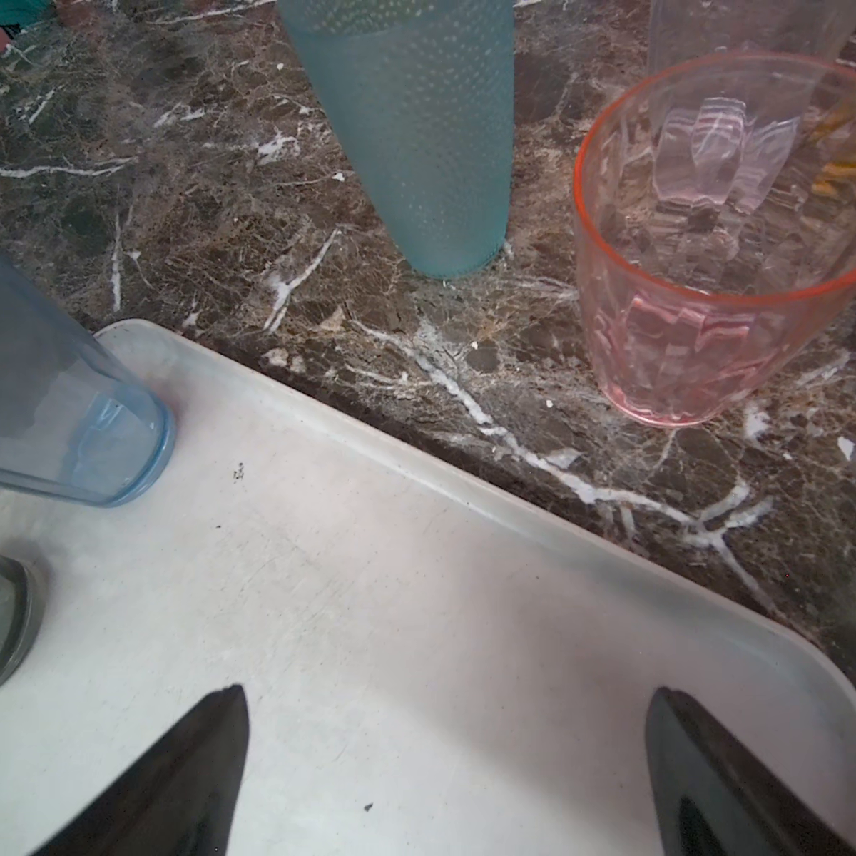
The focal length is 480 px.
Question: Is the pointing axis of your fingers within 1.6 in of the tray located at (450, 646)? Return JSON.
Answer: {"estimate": false}

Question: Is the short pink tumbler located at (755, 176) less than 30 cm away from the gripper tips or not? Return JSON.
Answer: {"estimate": true}

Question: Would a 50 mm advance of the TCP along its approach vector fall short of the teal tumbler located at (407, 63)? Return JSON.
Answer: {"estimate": true}

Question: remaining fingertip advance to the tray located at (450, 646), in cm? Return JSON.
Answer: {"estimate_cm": 6.8}

